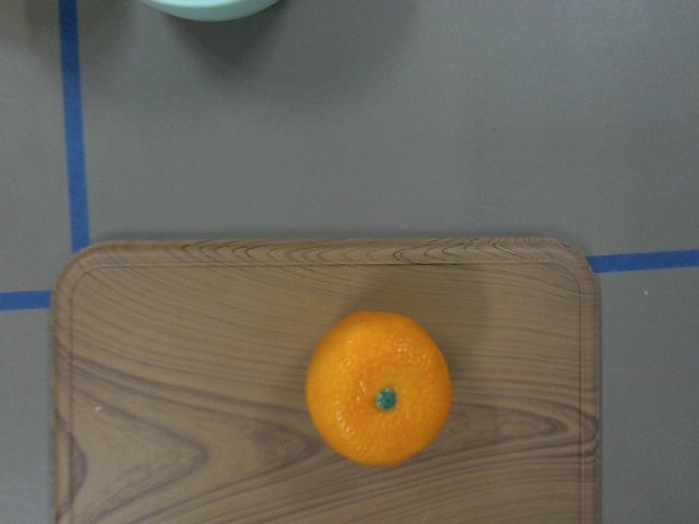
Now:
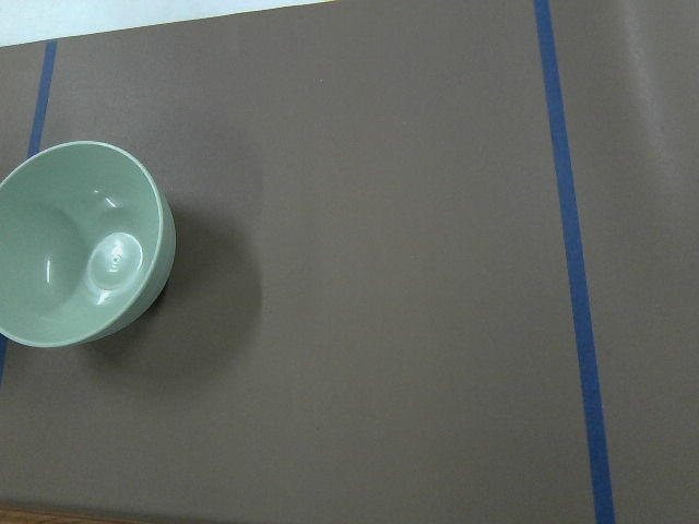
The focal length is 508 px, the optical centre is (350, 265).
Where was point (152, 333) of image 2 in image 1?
[285, 29]
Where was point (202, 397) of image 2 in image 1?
[360, 101]
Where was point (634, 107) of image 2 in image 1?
out of view
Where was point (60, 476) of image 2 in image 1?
[193, 198]
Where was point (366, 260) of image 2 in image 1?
out of view
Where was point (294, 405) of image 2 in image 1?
[467, 105]
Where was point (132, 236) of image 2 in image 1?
out of view
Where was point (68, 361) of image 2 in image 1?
[176, 66]
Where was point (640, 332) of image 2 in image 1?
out of view
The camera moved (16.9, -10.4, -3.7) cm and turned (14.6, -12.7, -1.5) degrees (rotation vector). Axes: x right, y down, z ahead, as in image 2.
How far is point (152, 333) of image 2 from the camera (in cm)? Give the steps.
In image 1: (285, 29)
Lens distortion: small
With the camera's turn undone = (285, 29) rotated by (-14.6, 12.7, 1.5) degrees = (403, 173)
Disparity in x = 403 - 152 = 251 px
Pixels from centre = 403 - 350 = 53 px
Depth = (focal length × move right - pixels from centre × move ahead) / disparity = (508 × 16.9 - 53 × (-3.7)) / 251 = (8585.2 - (-196.1)) / 251 = 8781.3 / 251 = 35.0 cm
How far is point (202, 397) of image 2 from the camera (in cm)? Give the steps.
In image 1: (360, 101)
Lens distortion: small
With the camera's turn undone = (360, 101) rotated by (-14.6, 12.7, 1.5) degrees = (475, 235)
Disparity in x = 475 - 202 = 273 px
Pixels from centre = 475 - 350 = 125 px
Depth = (focal length × move right - pixels from centre × move ahead) / disparity = (508 × 16.9 - 125 × (-3.7)) / 273 = (8585.2 - (-462.5)) / 273 = 9047.7 / 273 = 33.1 cm
